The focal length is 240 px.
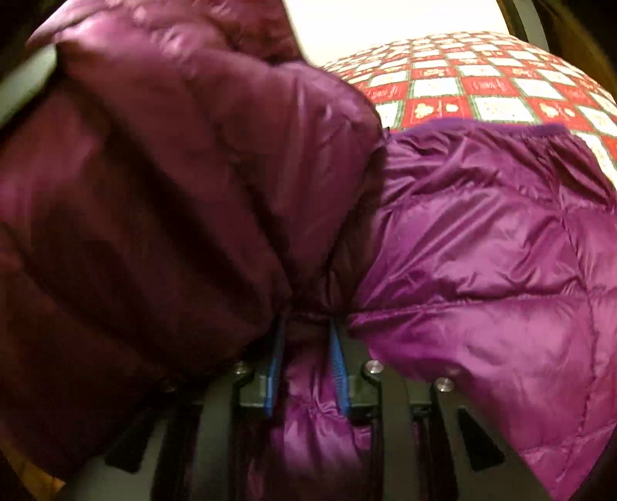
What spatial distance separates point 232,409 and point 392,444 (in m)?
0.04

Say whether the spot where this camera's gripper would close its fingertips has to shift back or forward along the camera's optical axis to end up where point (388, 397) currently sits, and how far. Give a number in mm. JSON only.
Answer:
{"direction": "back", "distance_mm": 72}

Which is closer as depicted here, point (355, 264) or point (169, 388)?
point (169, 388)

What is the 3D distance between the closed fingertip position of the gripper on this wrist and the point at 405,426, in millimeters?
86

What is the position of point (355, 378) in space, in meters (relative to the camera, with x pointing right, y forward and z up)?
(0.017, 0.069, -0.035)

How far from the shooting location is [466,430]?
4.5 cm

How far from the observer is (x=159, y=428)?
4.4 cm

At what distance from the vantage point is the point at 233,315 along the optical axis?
75 mm

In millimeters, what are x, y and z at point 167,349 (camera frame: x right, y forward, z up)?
(-41, 61, -25)

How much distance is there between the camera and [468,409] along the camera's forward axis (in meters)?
0.05

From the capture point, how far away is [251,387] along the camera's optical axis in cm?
6.6

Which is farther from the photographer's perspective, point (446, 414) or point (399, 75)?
point (399, 75)

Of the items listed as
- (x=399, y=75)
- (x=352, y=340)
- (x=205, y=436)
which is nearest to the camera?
(x=205, y=436)

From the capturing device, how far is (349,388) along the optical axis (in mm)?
65

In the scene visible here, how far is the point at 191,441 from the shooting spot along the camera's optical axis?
0.167 ft

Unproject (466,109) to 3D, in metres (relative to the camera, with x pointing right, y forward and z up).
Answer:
(0.187, 0.177, 0.181)

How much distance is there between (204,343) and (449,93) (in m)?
0.37

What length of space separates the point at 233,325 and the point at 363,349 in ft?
0.16

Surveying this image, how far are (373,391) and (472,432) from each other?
1.44 inches

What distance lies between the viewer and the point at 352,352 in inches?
3.22

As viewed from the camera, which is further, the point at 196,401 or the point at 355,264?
the point at 355,264

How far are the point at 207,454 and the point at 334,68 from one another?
102.7cm

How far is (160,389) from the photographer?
60 mm

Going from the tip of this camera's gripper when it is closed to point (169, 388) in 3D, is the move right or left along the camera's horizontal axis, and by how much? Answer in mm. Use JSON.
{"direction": "left", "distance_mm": 44}

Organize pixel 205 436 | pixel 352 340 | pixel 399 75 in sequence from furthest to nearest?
pixel 399 75, pixel 352 340, pixel 205 436

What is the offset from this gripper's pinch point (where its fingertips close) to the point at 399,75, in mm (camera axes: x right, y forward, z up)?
(185, 185, 404)

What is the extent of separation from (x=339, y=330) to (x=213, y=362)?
0.05m
